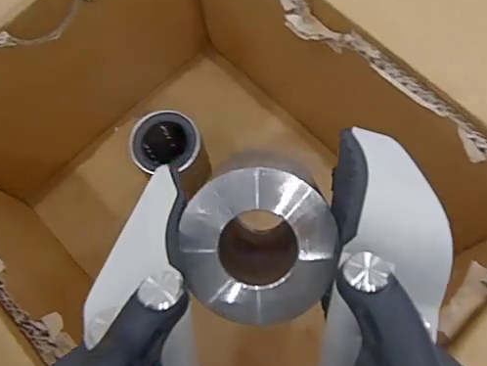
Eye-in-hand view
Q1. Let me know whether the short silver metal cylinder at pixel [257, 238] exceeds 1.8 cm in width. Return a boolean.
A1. true

